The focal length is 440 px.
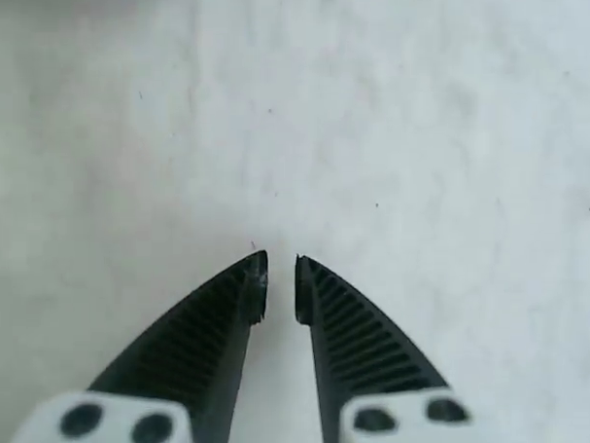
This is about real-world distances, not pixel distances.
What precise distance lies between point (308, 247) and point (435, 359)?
0.06 meters

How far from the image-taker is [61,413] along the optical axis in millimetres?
75

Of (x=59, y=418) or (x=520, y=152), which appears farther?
(x=520, y=152)

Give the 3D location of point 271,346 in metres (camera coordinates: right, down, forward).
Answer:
(-0.008, 0.041, 0.146)

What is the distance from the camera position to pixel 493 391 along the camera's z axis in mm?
141

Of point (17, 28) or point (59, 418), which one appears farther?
point (17, 28)

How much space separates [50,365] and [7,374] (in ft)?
0.04

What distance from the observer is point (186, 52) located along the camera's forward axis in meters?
0.15

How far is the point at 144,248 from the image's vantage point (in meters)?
0.15

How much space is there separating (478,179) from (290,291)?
0.07 meters

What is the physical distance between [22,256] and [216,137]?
0.247ft

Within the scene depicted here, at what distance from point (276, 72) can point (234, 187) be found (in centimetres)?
4.2

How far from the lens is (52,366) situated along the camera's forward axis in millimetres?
146

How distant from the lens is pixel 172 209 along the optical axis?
0.489ft

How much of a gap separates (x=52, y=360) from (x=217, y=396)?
3.37 inches

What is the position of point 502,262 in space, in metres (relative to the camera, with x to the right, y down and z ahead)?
(0.069, 0.014, 0.145)

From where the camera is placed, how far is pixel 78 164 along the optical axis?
0.492 feet

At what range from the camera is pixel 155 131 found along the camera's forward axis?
15.1cm

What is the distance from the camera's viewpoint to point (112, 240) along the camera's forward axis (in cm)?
14.9

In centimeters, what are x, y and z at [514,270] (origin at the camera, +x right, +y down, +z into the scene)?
(7.3, 1.6, 14.4)

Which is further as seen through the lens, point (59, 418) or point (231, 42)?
point (231, 42)
